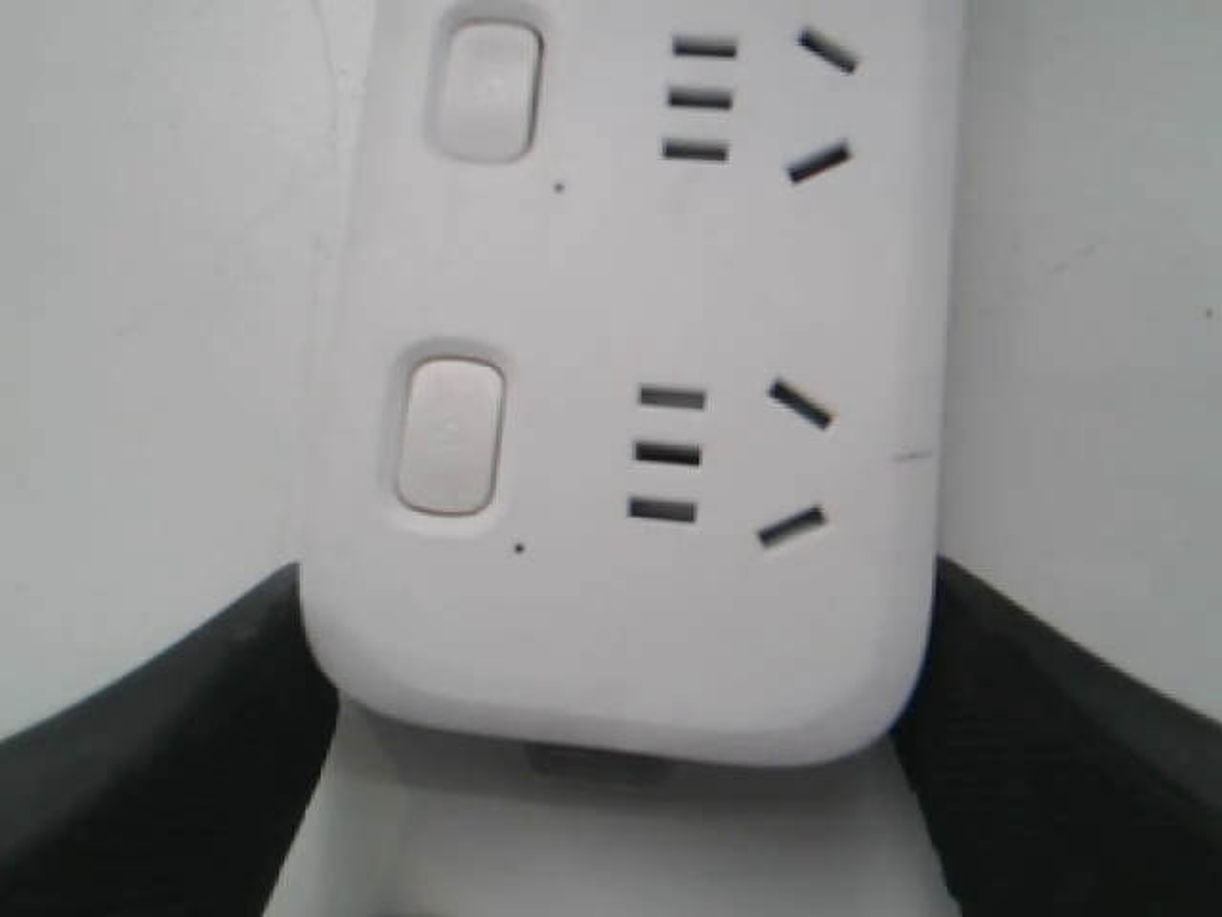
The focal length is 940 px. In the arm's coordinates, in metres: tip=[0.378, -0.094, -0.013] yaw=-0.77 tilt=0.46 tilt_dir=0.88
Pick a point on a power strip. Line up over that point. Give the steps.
Power strip: pixel (631, 631)
Where the gripper would land: (620, 666)
Gap right in the image ≈ 0.002 m
Gap up in the image ≈ 0.008 m
Image right, in the arm's axes = (cos(yaw), sin(yaw)) = (cos(-0.77), sin(-0.77)) = (0.718, -0.696)
Image up, in the arm's axes = (-sin(yaw), cos(yaw)) = (0.696, 0.718)
Move = gap right × image right + gap up × image up = 0.002 × (0.718, -0.696) + 0.008 × (0.696, 0.718) = (0.007, 0.004) m
Goal = tip + move = (0.378, -0.094) + (0.007, 0.004) = (0.385, -0.090) m
Length of the move = √(0.007² + 0.004²) = 0.008 m
Lined up already (within 0.02 m)? 0.008 < 0.02, so yes
